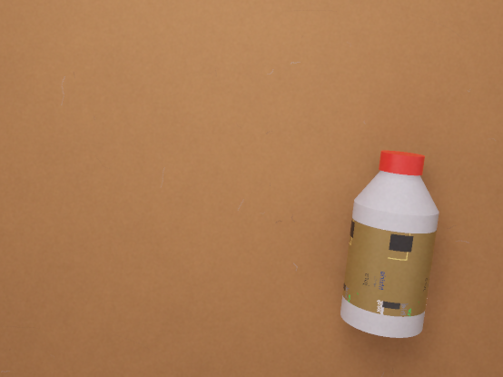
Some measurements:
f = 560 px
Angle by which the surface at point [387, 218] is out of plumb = 66°
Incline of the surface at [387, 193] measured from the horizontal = 46°
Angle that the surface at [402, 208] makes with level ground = 34°
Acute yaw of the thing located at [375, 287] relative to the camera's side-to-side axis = 84°
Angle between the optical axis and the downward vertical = 10°
